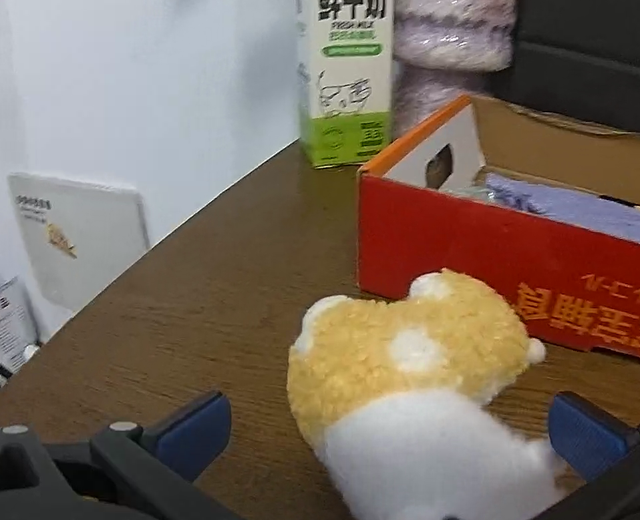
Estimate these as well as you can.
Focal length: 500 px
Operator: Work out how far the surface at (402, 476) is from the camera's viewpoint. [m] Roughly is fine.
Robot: 0.13 m
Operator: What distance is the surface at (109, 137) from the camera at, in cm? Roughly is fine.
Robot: 76 cm
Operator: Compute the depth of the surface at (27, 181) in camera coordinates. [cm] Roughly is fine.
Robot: 90 cm
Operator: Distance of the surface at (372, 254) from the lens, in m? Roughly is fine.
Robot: 0.26 m
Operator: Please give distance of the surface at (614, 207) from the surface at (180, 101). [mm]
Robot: 590 mm
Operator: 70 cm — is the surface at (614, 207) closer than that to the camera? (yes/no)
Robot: Yes
